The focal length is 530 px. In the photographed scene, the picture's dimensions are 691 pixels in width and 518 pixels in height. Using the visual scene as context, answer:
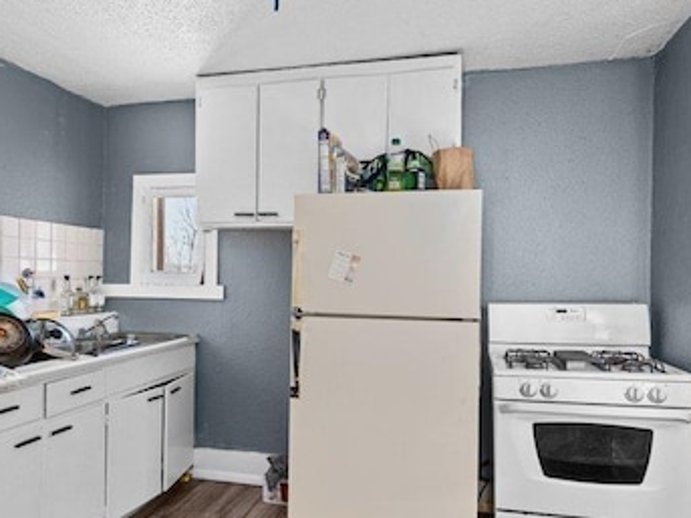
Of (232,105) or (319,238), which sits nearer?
(319,238)

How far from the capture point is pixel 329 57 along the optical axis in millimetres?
2709

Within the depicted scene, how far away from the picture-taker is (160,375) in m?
2.79

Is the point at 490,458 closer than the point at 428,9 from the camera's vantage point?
No

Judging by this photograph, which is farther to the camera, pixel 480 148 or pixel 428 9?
pixel 480 148

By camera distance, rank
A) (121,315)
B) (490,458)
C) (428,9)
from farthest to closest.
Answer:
1. (121,315)
2. (490,458)
3. (428,9)

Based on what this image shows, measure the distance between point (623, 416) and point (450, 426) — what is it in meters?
0.65

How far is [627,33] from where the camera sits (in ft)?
8.13

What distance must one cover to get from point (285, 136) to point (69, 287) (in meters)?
1.58

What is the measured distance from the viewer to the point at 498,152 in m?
2.89

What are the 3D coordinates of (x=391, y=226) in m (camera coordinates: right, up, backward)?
(0.19, 0.13, -2.18)

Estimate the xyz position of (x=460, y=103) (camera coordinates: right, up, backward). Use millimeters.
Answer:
(563, 764, -2637)

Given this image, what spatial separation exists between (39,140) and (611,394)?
3.10 m

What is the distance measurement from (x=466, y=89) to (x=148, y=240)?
2.15m

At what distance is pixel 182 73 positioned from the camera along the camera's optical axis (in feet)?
9.44

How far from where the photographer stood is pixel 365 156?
8.89 ft

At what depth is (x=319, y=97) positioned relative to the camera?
2.77m

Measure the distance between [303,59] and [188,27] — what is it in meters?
0.62

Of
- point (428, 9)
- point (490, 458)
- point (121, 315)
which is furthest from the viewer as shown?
point (121, 315)

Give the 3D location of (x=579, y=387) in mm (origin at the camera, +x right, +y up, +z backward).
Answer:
(911, -506, -2078)

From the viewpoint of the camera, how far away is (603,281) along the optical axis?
109 inches

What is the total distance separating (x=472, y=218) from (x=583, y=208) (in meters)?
1.01

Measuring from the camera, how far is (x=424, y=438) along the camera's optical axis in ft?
6.96
